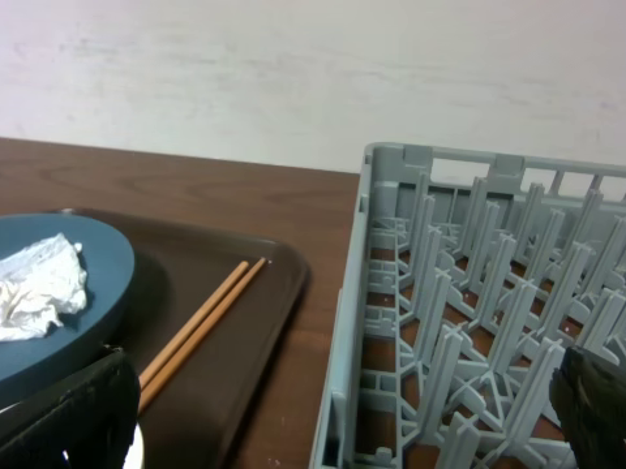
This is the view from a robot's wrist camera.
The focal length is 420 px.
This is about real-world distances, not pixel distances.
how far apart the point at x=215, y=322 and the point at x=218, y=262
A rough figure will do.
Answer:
3 inches.
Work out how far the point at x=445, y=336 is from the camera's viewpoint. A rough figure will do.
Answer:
8 inches.
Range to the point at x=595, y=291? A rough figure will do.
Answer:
14 inches.
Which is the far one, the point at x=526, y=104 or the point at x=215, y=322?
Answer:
The point at x=526, y=104.
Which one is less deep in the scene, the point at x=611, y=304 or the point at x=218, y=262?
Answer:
The point at x=611, y=304.
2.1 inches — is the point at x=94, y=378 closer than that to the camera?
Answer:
No.
